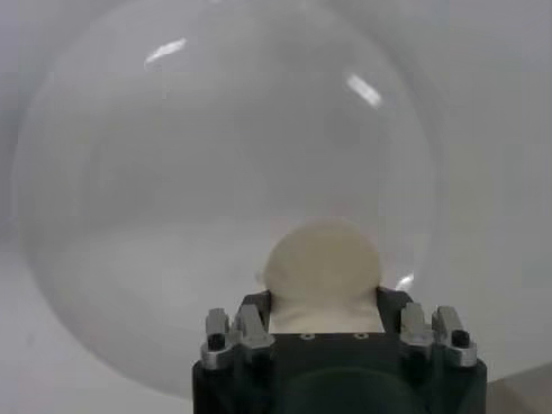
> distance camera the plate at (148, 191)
about 0.288 m
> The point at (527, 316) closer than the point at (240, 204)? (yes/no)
no
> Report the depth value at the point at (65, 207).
about 0.277 m
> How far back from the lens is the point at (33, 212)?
about 0.272 m
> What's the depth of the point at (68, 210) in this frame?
about 0.277 m
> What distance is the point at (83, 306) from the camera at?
about 0.283 m
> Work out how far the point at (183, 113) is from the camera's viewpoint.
about 0.289 m
